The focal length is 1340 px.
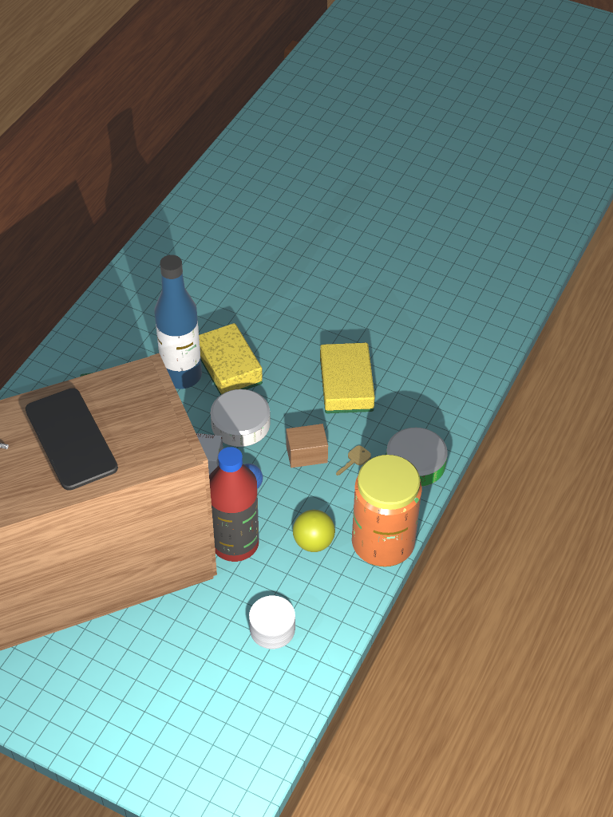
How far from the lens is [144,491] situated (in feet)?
5.180

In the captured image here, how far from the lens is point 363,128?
2.376 meters

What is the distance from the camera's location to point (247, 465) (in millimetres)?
1851

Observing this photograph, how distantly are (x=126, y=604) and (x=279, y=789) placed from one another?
0.320m

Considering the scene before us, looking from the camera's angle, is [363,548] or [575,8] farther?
[575,8]

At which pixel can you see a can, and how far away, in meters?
(421,452), 1.872 meters

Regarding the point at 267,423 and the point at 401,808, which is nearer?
the point at 267,423

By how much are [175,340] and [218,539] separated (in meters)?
0.310

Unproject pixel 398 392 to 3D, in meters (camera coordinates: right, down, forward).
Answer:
(0.136, -0.024, 1.988)

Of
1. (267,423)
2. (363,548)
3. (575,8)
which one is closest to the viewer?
(363,548)

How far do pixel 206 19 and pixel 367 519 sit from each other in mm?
1136

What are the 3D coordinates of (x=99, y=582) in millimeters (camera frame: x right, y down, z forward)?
(-259, 217, 1682)

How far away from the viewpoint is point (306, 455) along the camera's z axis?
6.168ft

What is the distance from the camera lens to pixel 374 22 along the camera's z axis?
8.454 ft

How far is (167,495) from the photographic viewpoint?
5.258ft

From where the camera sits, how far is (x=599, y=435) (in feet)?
9.396

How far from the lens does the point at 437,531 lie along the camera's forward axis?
8.868ft

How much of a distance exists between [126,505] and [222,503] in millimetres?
153

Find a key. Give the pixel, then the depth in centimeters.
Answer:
(356,458), 190.4 centimeters
